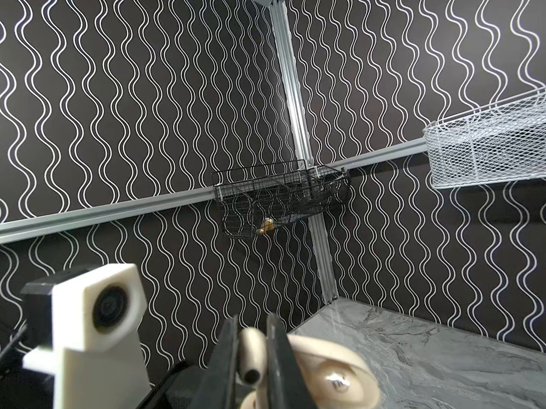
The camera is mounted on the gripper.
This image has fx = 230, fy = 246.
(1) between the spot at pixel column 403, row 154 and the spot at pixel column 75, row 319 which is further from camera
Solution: the spot at pixel column 403, row 154
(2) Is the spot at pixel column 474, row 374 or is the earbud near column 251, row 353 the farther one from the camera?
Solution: the spot at pixel column 474, row 374
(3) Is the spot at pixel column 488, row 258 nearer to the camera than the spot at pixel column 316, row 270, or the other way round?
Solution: the spot at pixel column 488, row 258
